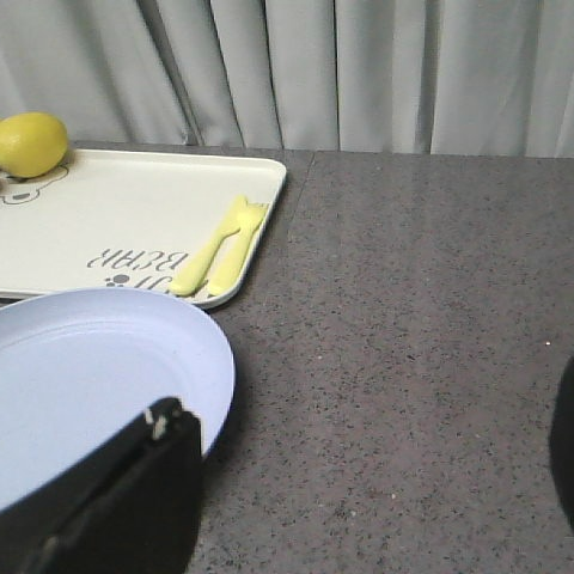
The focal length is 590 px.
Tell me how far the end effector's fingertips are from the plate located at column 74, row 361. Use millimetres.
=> 375 millimeters
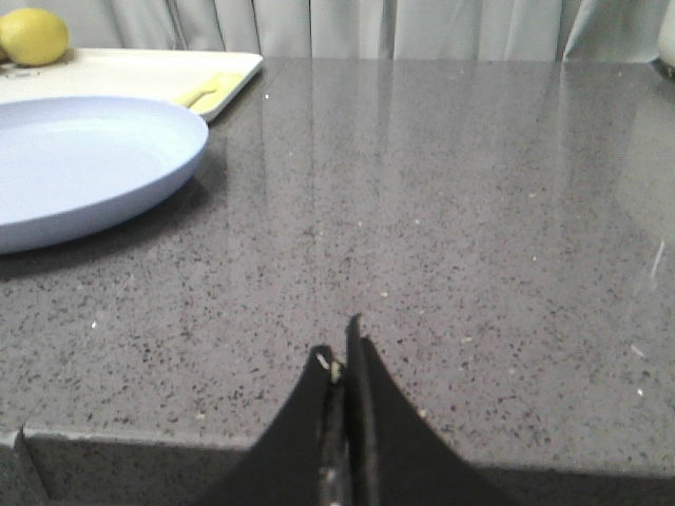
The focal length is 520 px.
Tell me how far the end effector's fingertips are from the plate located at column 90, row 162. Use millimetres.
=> 335 millimeters
